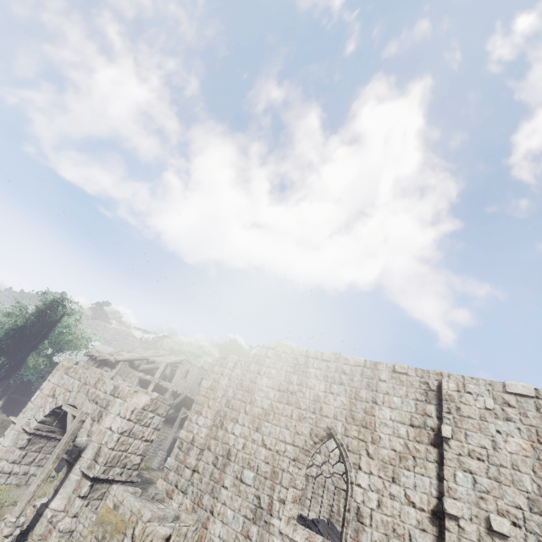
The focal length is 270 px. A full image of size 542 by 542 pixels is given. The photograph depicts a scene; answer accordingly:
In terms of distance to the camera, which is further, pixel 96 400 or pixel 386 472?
pixel 96 400

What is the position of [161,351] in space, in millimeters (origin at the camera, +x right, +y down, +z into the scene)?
(-12349, 9107, 30516)

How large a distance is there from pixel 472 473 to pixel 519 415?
231 cm

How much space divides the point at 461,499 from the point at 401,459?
1.58m

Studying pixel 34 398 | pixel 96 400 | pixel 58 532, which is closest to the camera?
pixel 58 532

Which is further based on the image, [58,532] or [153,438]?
[153,438]

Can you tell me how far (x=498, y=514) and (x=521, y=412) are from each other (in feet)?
9.40

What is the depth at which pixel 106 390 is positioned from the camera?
14.4 meters

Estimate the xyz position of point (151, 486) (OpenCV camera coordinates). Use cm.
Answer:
(-784, 1409, 1772)

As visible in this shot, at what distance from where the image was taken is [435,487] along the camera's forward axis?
305 inches

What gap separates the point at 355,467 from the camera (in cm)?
880

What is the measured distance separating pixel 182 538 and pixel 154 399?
666 centimetres

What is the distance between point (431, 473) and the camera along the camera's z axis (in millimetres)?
7961

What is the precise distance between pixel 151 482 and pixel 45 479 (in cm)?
1027

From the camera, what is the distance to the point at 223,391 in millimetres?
12219

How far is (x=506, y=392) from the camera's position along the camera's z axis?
27.8ft

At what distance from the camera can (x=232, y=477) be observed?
10.1 m

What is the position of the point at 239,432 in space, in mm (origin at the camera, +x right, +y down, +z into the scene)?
(-1292, 6562, 11023)

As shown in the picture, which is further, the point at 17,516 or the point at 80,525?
the point at 80,525

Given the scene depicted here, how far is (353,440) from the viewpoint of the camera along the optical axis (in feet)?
30.4

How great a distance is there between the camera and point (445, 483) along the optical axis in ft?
24.7

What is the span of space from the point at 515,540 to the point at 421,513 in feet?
6.60

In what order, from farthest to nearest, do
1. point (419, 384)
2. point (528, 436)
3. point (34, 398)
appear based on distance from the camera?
1. point (34, 398)
2. point (419, 384)
3. point (528, 436)
